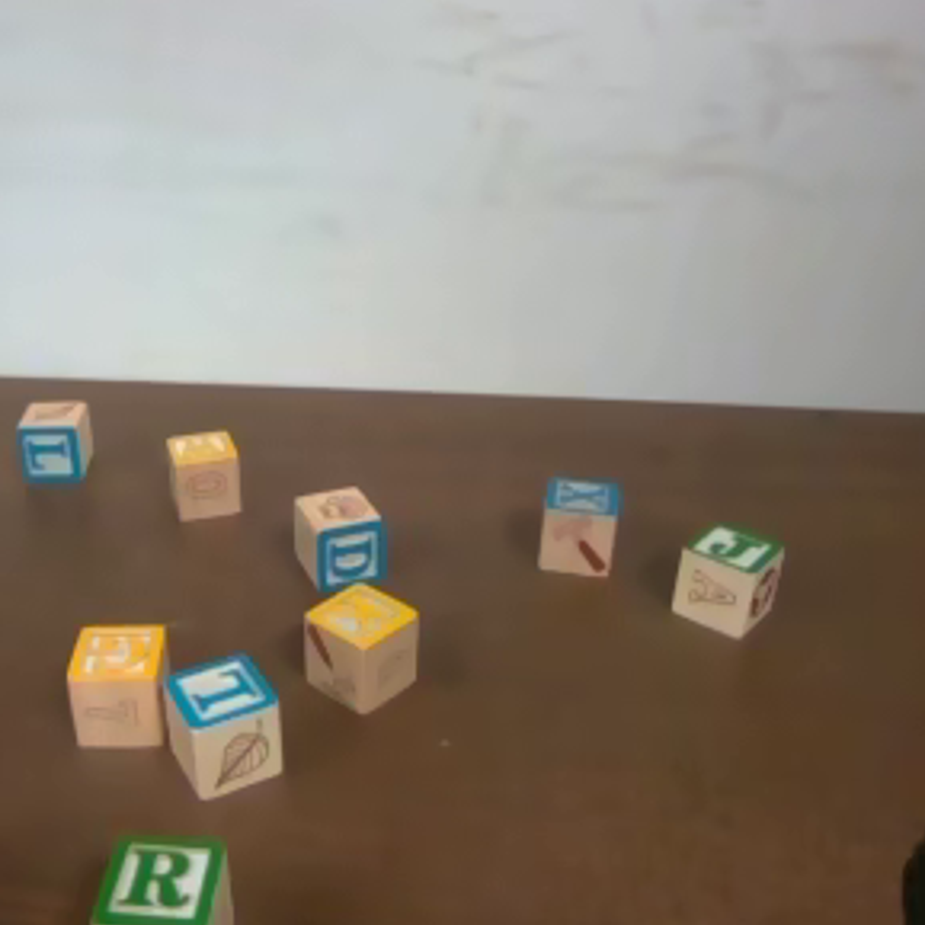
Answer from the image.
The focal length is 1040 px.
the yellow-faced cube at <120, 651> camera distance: 359 mm
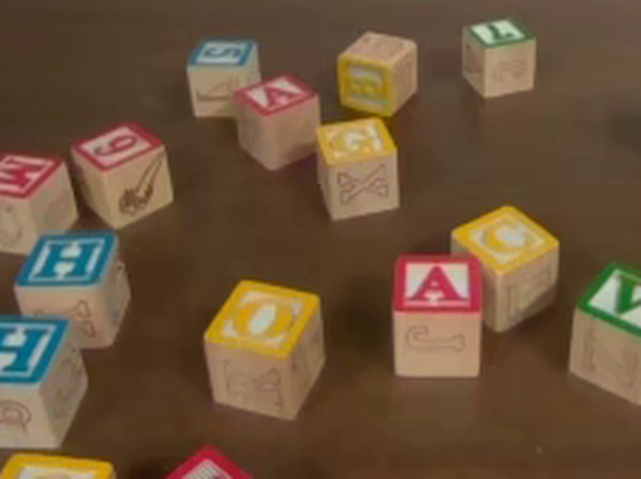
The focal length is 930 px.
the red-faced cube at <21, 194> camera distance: 368 mm
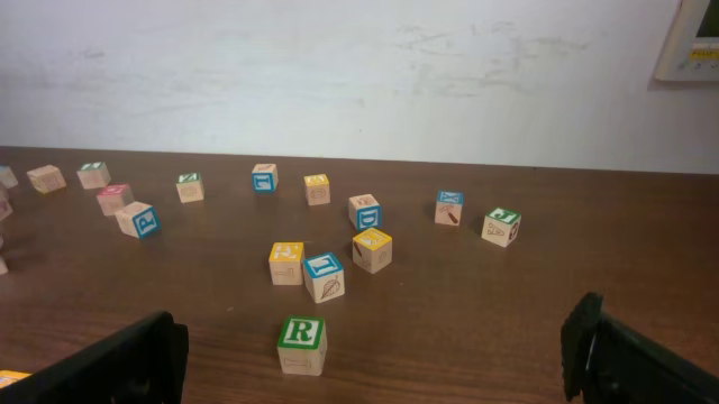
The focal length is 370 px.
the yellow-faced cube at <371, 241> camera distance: 370 mm
